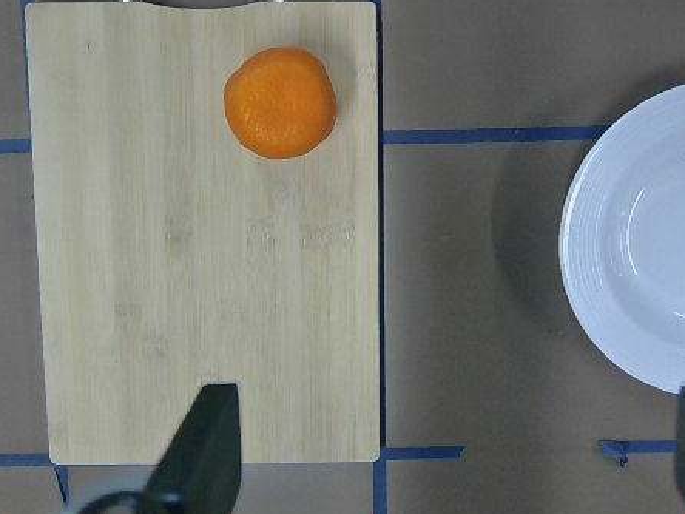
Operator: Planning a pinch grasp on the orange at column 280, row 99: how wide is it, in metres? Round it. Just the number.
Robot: 0.07
